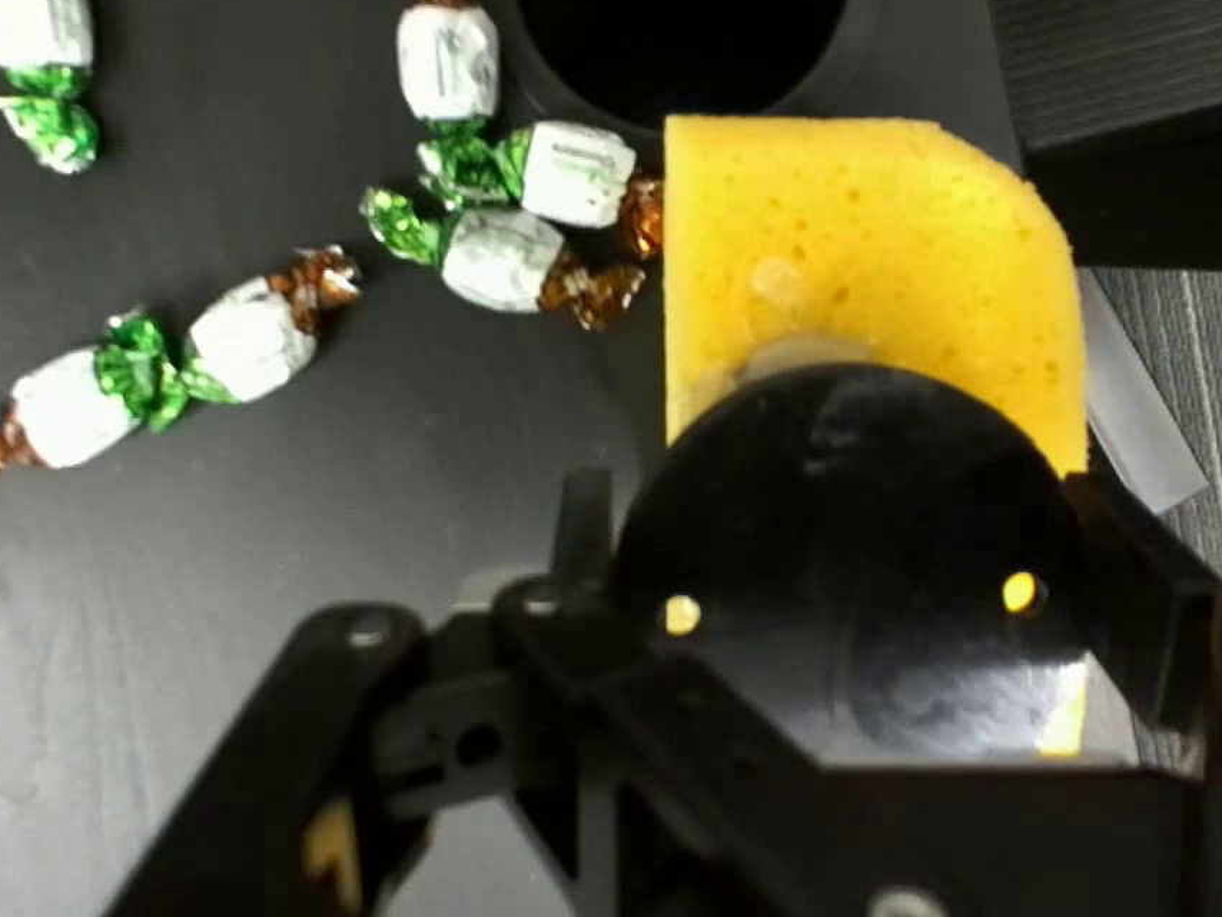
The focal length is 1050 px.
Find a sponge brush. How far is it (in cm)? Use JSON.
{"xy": [882, 245], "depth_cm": 16.6}
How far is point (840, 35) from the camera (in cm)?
22.7
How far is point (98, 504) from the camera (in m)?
0.241
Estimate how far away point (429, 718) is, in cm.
11.2
